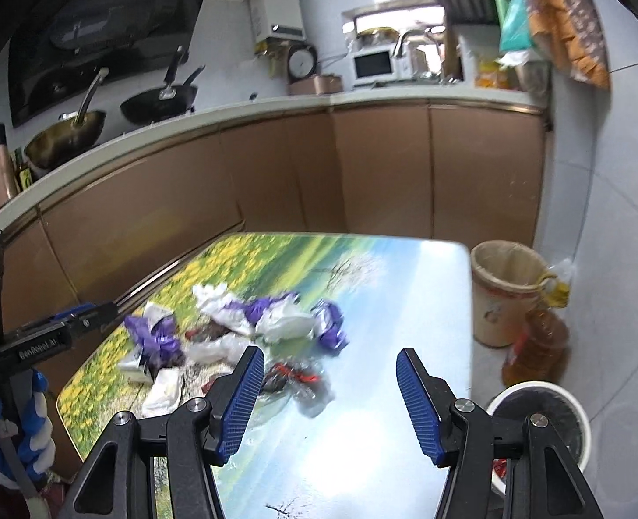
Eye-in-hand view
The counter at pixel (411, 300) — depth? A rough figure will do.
~35 centimetres
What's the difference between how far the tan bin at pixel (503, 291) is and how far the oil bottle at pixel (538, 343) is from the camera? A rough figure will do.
~13 centimetres
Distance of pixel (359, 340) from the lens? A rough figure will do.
~31 centimetres
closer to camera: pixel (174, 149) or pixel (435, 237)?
pixel (174, 149)
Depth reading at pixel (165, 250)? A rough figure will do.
~66 centimetres
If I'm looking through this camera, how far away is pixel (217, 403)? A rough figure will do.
~7 centimetres
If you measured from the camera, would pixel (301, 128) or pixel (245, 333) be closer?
pixel (245, 333)
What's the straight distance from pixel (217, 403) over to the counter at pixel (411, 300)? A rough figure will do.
~32 centimetres
